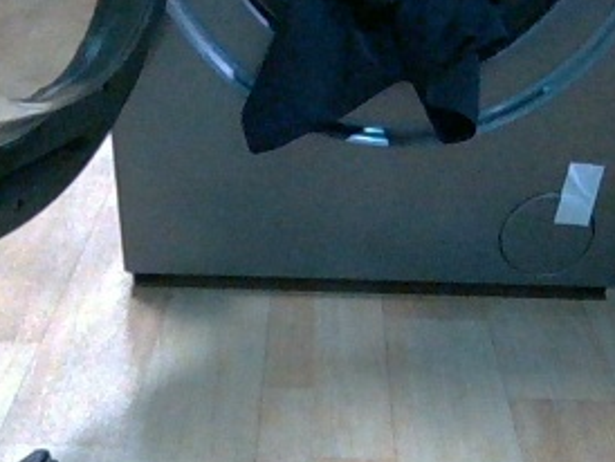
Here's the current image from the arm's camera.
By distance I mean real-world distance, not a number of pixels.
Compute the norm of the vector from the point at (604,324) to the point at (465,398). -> 25.6 cm
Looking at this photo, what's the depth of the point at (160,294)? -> 111.3 cm
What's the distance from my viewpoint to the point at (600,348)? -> 106.6 cm
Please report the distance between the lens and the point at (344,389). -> 97.4 cm
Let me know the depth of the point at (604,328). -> 110.4 cm
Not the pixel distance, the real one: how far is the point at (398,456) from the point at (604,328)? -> 37.1 cm
